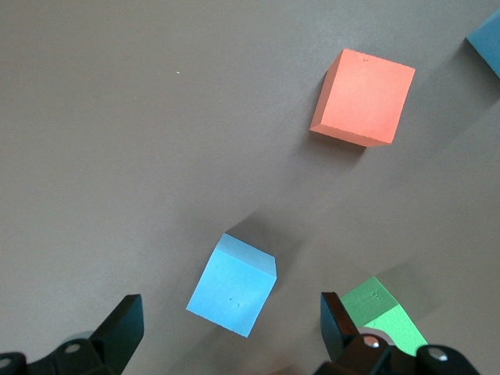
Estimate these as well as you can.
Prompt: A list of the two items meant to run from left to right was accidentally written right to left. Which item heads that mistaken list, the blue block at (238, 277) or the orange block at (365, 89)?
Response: the orange block

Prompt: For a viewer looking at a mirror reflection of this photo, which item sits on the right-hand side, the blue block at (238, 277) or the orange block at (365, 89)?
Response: the blue block

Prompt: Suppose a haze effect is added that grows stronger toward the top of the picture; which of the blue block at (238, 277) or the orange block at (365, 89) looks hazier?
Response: the orange block

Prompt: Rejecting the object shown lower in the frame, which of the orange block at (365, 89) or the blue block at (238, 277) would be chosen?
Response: the orange block

